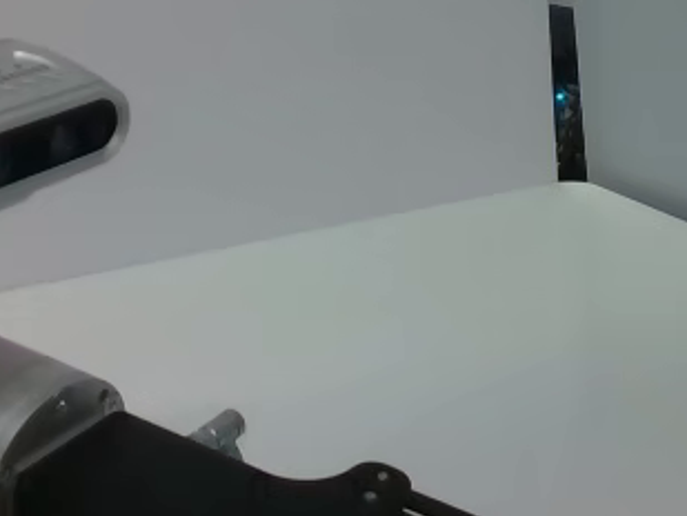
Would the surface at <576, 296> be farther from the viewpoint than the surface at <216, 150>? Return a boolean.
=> False
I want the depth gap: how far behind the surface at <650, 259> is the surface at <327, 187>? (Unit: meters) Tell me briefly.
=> Something like 0.118 m.
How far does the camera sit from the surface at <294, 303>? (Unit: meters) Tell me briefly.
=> Somewhere near 0.762 m.
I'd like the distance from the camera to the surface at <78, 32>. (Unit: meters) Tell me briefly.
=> It's about 0.804 m away.
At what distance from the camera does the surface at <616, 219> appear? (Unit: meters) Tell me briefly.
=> Maybe 0.857 m.
